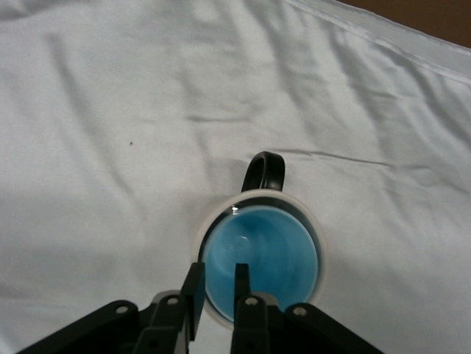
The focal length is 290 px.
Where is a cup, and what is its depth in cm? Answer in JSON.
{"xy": [260, 228], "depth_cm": 22.8}
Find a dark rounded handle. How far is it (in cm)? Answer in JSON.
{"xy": [266, 171], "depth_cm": 21.3}
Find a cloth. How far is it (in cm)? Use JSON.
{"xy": [141, 105], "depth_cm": 25.8}
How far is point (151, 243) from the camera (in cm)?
25.3
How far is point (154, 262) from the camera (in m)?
0.252
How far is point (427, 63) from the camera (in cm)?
32.8
